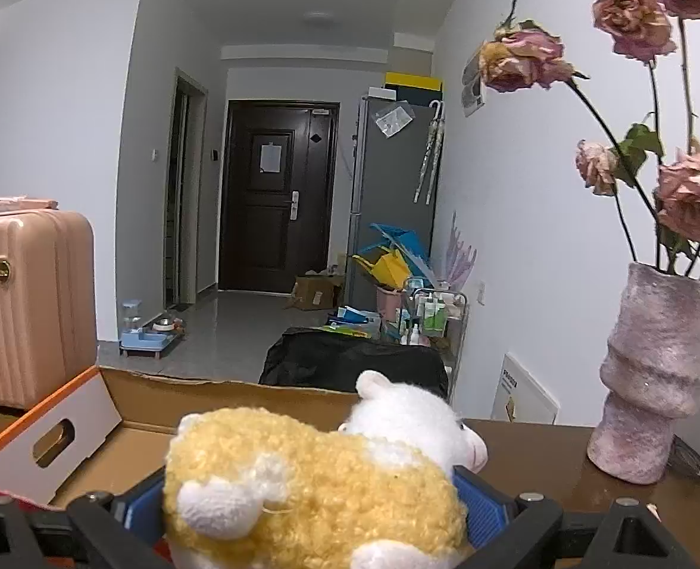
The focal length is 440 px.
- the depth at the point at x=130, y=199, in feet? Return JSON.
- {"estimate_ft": 8.7}
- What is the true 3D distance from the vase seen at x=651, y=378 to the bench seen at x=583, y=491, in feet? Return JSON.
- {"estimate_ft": 0.5}
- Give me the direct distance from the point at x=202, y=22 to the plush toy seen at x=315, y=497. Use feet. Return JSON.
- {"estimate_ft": 14.1}
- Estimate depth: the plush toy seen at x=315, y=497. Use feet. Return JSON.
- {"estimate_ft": 0.3}
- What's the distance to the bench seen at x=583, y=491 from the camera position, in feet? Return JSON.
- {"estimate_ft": 1.3}
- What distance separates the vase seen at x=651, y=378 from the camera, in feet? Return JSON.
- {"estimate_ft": 1.3}
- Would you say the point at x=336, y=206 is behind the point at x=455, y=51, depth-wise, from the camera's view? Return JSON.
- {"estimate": true}
